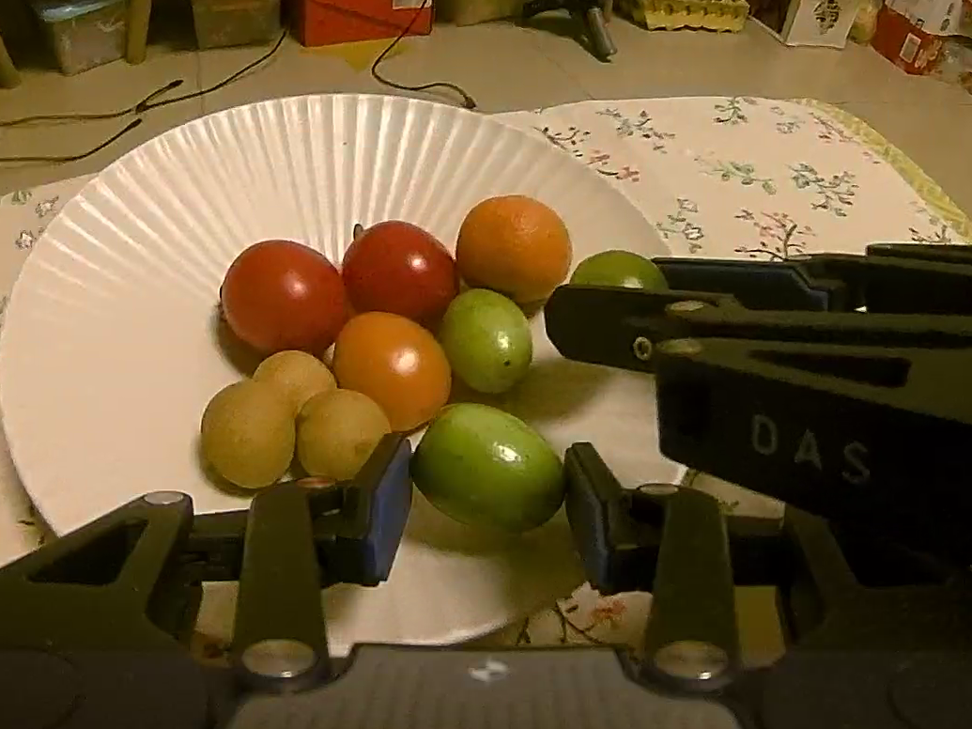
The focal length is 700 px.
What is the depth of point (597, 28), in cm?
114.8
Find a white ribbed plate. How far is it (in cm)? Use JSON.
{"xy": [109, 365], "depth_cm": 18.2}
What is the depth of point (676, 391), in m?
0.10
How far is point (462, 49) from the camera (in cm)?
111.2
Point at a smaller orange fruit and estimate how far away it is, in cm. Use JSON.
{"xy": [510, 242], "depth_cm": 20.8}
